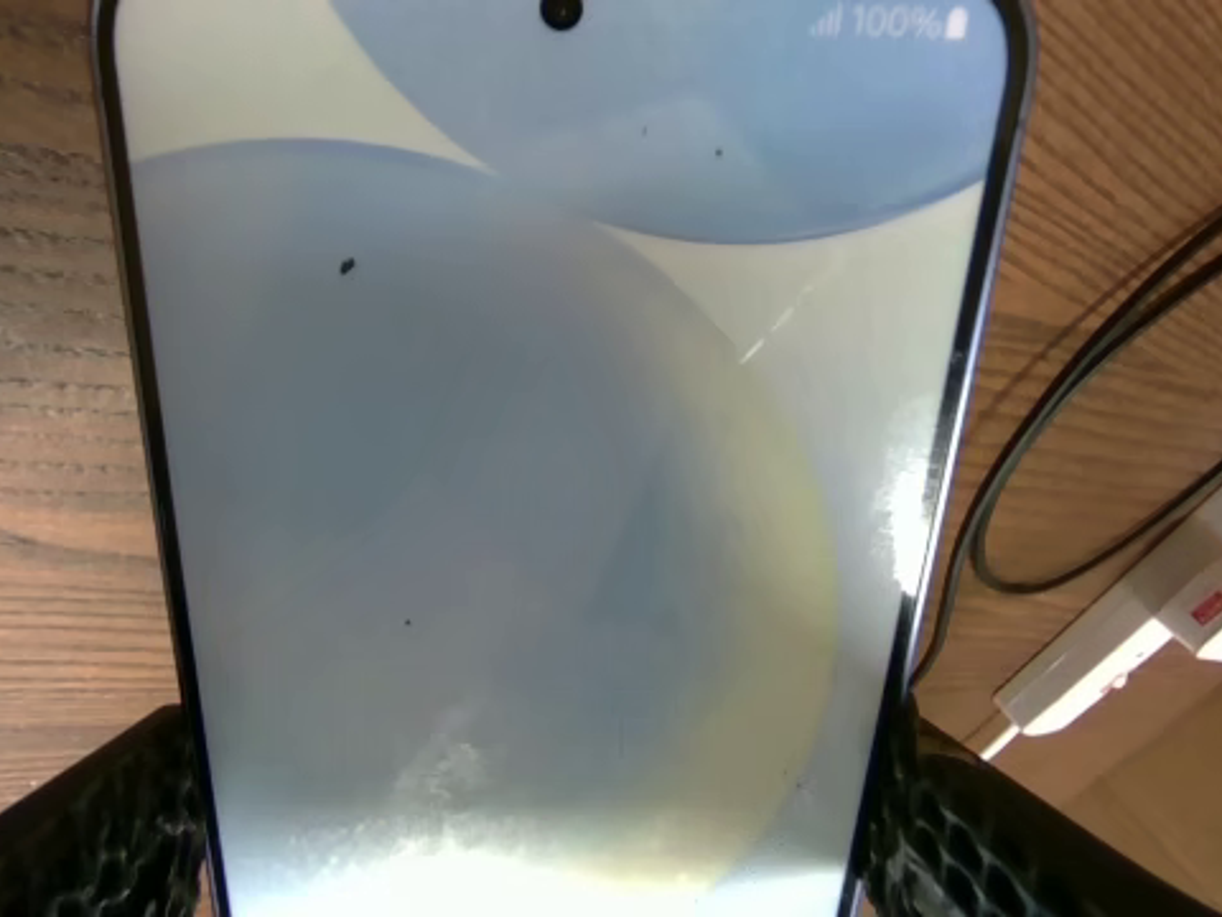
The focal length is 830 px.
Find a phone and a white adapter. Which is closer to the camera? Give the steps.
Phone: at (556, 245), depth ≈ 6.9 cm
White adapter: at (1200, 594), depth ≈ 39.4 cm
Depths: 6.9 < 39.4
Closer: phone
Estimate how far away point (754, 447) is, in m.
0.076
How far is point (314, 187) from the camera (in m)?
0.066
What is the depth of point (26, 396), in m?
0.149
